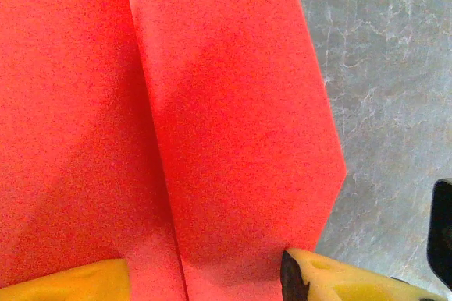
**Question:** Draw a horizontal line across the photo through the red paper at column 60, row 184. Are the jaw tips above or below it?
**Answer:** Below

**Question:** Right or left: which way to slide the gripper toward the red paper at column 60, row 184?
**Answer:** Left

